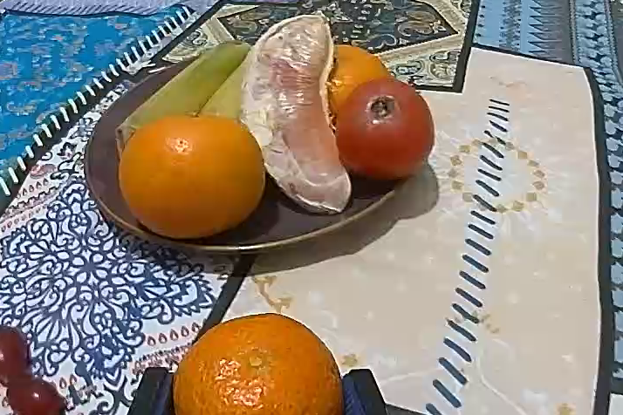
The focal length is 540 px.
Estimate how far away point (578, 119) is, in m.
0.280
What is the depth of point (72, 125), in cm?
35.5
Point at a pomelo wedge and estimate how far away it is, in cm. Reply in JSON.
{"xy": [300, 114], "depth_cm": 26.4}
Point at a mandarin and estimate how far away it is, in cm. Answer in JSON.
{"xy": [258, 395], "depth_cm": 10.6}
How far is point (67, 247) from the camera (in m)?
0.277
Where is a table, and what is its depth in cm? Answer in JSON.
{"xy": [531, 236], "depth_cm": 24.1}
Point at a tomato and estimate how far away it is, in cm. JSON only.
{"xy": [385, 129], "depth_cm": 23.3}
